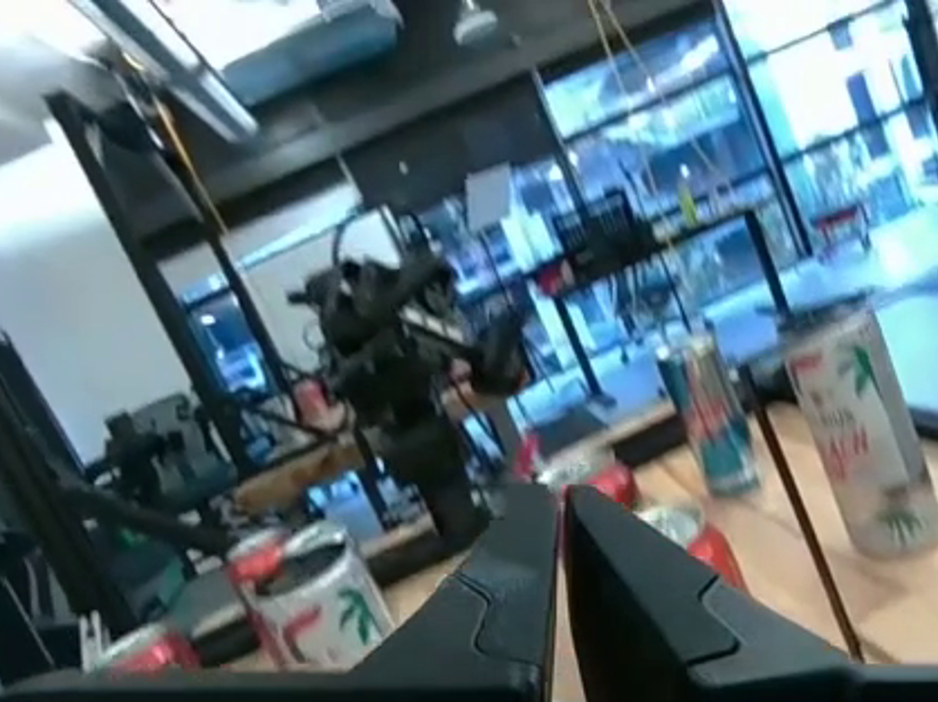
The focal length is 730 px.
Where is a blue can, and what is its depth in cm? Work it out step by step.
Position in the image: (690, 359)
Edges: (681, 341), (740, 491)
Apparent span = sqrt((740 - 681)^2 + (491 - 341)^2) = 161 px
Actual span ≈ 13.7 cm
Distance from the camera = focal length * actual span / apparent span = 730 * 13.7 / 161 = 62.1 cm
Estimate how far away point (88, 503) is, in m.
0.719
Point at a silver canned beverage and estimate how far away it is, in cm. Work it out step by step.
Position in the image: (319, 606)
Edges: (267, 631), (369, 573)
Apparent span = sqrt((369 - 267)^2 + (631 - 573)^2) = 117 px
Actual span ≈ 5.9 cm
Distance from the camera = focal length * actual span / apparent span = 730 * 5.9 / 117 = 36.8 cm
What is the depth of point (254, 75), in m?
4.033
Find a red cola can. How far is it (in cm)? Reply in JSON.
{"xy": [589, 467], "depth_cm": 45.5}
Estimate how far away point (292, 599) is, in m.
0.372
